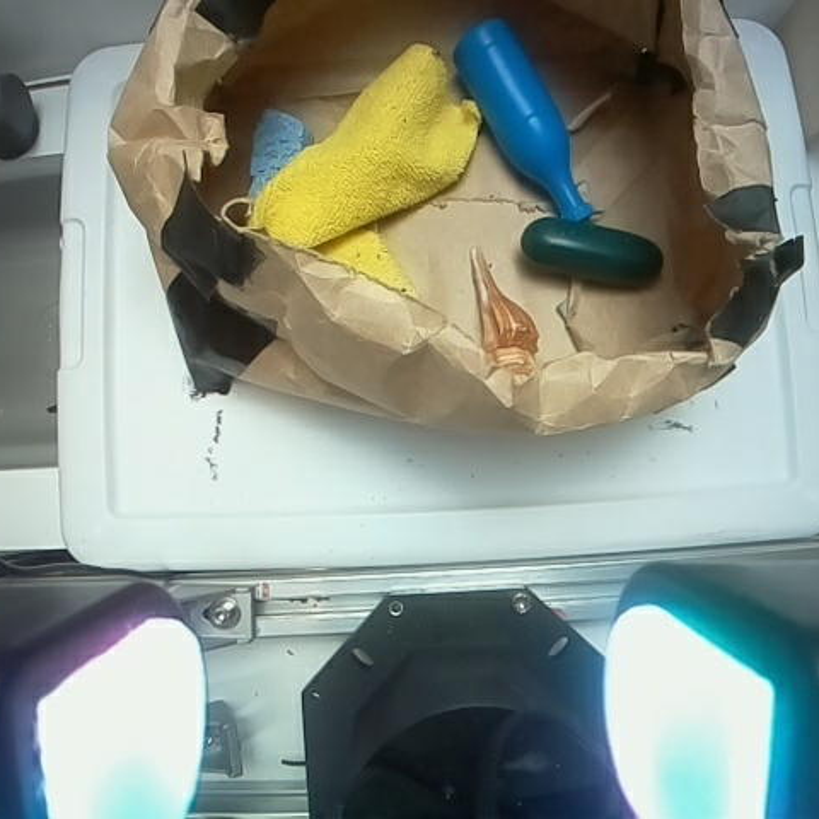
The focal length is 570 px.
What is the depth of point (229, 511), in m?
0.284
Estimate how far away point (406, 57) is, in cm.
26.8
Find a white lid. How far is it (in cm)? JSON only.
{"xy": [449, 497], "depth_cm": 28.4}
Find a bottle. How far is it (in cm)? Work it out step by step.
Position in the image: (524, 108)
Opposite edges: (496, 142), (557, 108)
Size in the image = √((557 − 496)² + (142 − 108)²) = 70 px
True size ≈ 3.3 cm
Depth = focal length × true size / size in the image = 570 × 3.3 / 70 = 26.9 cm
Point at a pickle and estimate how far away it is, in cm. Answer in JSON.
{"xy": [592, 253], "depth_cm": 26.8}
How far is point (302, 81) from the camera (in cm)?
28.7
